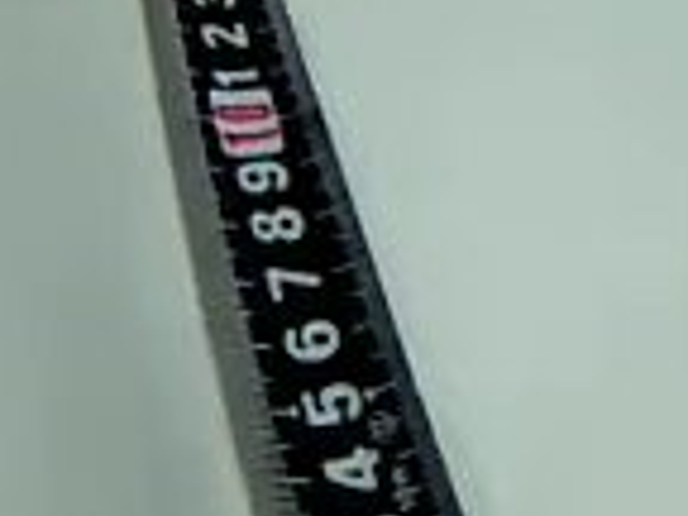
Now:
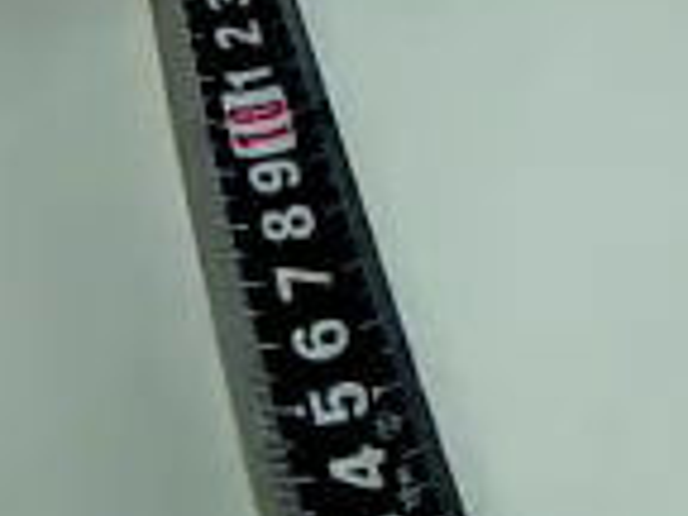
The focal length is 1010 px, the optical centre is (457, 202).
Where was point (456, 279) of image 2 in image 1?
[401, 131]
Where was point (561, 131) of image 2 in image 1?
[500, 5]
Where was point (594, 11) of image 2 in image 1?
out of view
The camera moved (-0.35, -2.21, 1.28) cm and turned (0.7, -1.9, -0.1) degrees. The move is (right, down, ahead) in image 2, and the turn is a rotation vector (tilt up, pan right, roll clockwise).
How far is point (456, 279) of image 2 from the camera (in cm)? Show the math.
Same point in image 1: (401, 131)
Lens distortion: small
With the camera's turn undone = (401, 131) rotated by (-0.7, 1.9, 0.1) degrees = (435, 143)
Disparity in y = 143 − 279 = -136 px
Pixels from centre = 143 − 202 = -59 px
Depth = (focal length × move down − pixels from centre × move ahead) ÷ disparity = (1010 × (-2.21) − (-59) × 1.28) ÷ (-136) = (-2232.1 − (-75.52)) ÷ (-136) = -2156.58 ÷ (-136) = 15.9 cm
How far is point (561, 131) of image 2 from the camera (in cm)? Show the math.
Same point in image 1: (500, 5)
Lens distortion: small
With the camera's turn undone = (500, 5) rotated by (-0.7, 1.9, 0.1) degrees = (534, 18)
Disparity in y = 18 − 131 = -113 px
Pixels from centre = 18 − 202 = -184 px
Depth = (focal length × move down − pixels from centre × move ahead) ÷ disparity = (1010 × (-2.21) − (-184) × 1.28) ÷ (-113) = (-2232.1 − (-235.52)) ÷ (-113) = -1996.58 ÷ (-113) = 17.7 cm
